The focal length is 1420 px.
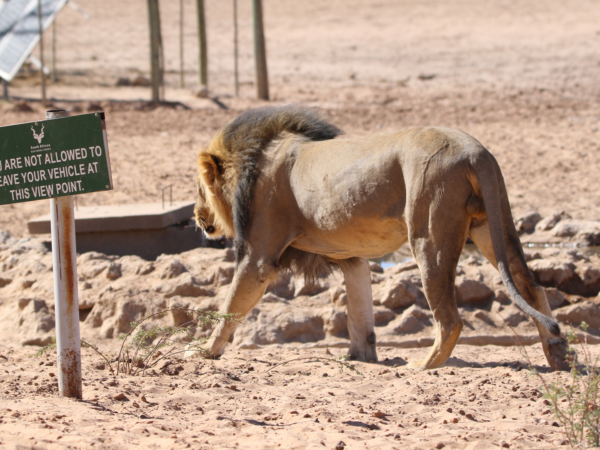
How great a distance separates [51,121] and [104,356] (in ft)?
9.69

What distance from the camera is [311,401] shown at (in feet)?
26.5

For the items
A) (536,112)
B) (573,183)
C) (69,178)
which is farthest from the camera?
(536,112)

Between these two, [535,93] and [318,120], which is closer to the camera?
[318,120]

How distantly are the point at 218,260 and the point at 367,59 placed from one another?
33084 mm

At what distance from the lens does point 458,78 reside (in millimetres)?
39221

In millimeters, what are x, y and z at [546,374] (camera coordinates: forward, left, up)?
(9102, -1574, -957)

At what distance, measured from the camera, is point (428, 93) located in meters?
35.5

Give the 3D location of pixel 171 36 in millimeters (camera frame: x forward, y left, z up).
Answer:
(56966, 5122, 7538)

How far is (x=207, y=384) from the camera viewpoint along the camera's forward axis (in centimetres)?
876

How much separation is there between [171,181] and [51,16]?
15.5 metres

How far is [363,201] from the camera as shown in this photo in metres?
9.11

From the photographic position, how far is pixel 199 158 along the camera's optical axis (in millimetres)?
10812

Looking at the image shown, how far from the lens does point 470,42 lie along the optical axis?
1958 inches

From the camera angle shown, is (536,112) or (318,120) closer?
(318,120)

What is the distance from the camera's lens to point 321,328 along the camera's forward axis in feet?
39.5

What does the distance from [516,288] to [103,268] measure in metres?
6.23

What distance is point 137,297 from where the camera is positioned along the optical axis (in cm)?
1258

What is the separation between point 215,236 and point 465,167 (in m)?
3.83

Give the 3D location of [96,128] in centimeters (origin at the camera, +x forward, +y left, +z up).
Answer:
(743, 106, 50)

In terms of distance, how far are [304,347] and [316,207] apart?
2.24 metres

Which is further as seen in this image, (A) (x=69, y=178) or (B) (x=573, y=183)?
(B) (x=573, y=183)

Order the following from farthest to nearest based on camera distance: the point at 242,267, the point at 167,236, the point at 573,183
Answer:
the point at 573,183
the point at 167,236
the point at 242,267
